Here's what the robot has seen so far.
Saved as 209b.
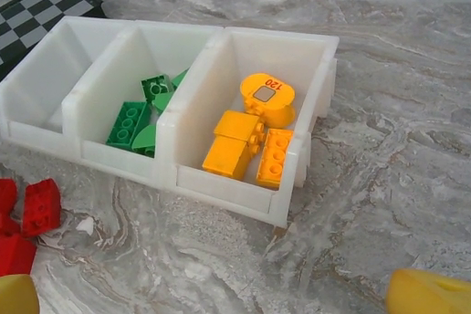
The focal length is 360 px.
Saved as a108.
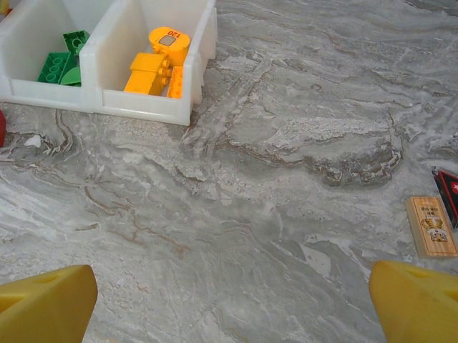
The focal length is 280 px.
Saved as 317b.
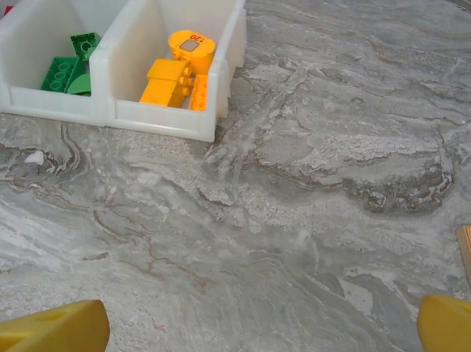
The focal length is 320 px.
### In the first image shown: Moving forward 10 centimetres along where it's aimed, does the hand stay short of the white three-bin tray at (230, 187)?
Yes

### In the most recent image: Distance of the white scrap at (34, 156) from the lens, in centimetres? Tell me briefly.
34.7 centimetres, roughly.

